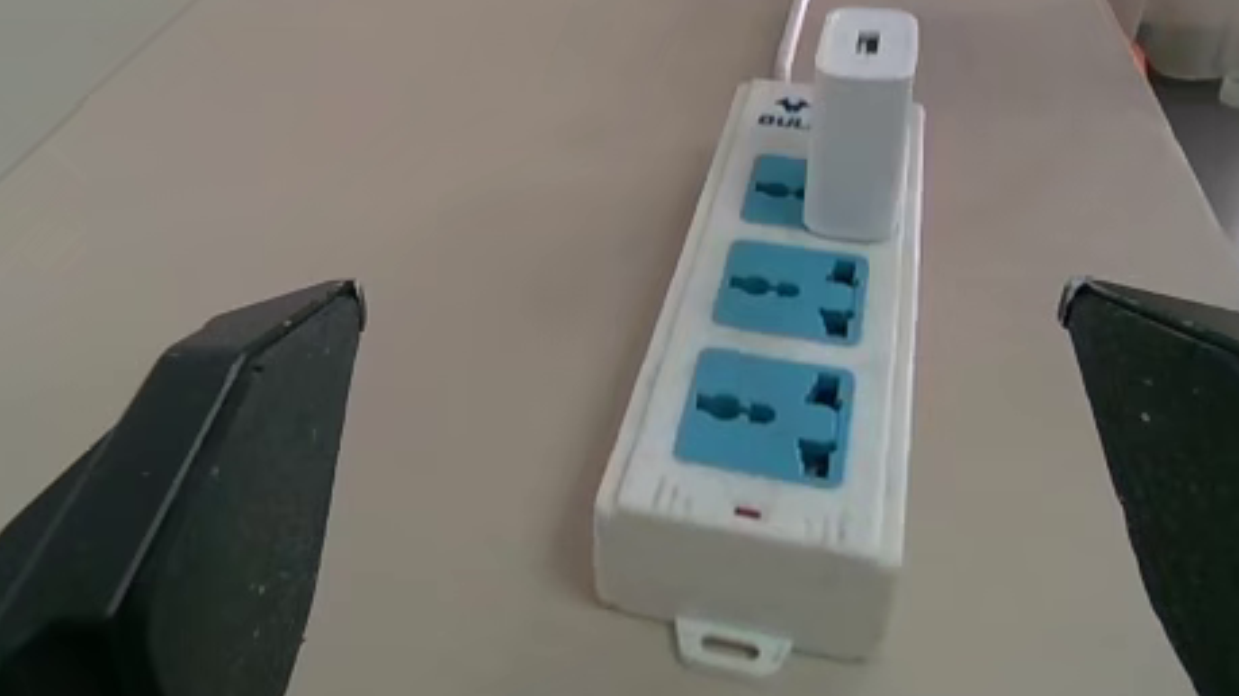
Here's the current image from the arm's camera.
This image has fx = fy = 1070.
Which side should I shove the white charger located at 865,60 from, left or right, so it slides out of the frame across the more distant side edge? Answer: right
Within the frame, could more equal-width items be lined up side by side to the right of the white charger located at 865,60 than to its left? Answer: no
